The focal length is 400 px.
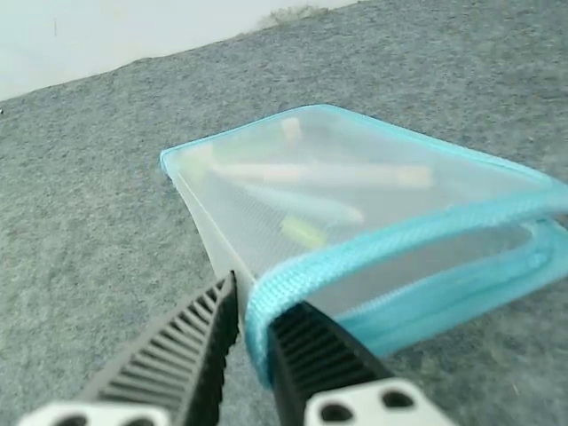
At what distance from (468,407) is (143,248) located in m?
0.197

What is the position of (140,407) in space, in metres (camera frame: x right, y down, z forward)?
(-0.026, 0.035, 0.073)

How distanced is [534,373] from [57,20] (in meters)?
0.466

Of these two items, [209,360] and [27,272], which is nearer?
[209,360]

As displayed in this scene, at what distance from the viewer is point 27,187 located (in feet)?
1.069

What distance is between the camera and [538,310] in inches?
7.24

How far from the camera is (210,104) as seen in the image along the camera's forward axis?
348 millimetres

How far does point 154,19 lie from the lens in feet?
1.308

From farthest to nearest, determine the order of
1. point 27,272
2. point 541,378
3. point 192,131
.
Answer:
1. point 192,131
2. point 27,272
3. point 541,378

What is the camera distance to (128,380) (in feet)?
0.270

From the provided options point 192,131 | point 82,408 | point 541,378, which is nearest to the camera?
point 82,408

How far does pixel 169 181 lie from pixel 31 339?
130 mm

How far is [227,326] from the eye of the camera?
0.369ft

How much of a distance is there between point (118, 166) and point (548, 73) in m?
0.329

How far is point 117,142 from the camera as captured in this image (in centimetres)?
33.9

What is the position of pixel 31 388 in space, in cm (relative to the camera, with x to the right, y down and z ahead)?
(-13.2, 9.1, 21.0)

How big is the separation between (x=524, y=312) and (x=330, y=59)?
0.859 ft

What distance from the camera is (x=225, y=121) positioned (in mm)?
328

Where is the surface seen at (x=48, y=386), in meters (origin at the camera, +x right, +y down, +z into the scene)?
(-0.122, 0.090, 0.209)

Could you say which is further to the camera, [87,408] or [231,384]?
[231,384]

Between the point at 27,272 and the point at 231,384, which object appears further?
the point at 27,272

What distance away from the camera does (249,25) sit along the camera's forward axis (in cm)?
41.4

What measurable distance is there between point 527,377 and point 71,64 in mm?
465
